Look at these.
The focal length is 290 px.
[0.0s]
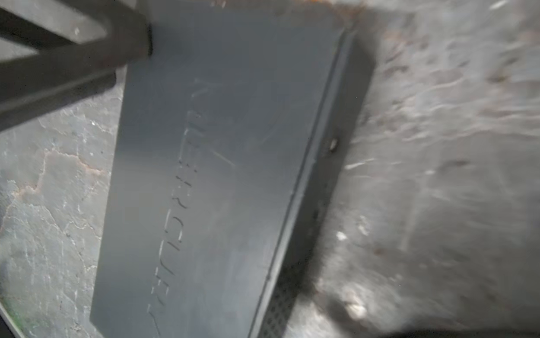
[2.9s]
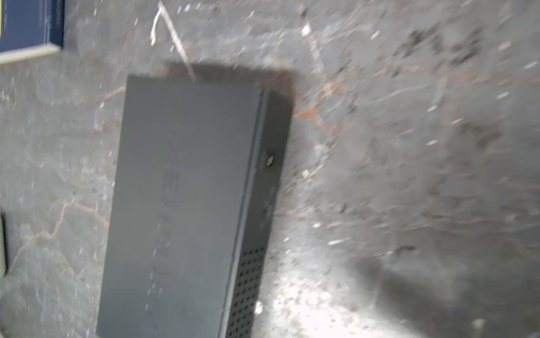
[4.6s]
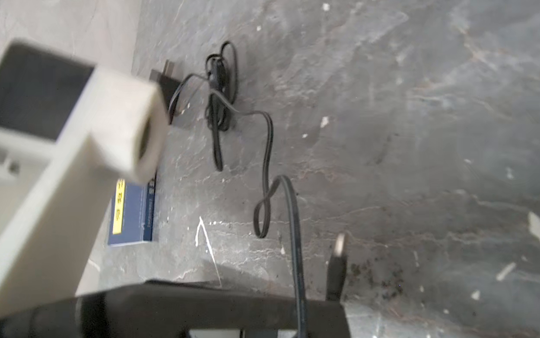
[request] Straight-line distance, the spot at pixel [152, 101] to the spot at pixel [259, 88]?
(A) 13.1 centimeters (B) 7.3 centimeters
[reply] A
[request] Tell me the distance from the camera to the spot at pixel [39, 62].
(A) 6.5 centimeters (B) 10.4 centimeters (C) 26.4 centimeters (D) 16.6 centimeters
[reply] B
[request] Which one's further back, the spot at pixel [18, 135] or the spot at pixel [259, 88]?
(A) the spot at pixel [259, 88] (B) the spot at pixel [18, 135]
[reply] A
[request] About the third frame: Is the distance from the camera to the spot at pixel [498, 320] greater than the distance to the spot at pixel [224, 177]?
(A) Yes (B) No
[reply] B
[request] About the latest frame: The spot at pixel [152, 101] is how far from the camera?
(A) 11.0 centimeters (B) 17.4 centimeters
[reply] A
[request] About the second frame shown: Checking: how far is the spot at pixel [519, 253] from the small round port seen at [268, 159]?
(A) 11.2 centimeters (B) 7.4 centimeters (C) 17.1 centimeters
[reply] A
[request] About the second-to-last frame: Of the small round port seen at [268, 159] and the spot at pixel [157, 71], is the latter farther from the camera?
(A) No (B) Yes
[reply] B
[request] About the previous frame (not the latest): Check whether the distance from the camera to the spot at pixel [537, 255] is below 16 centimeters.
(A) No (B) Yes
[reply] B
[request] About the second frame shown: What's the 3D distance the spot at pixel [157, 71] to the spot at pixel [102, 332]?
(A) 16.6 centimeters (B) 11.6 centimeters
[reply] A
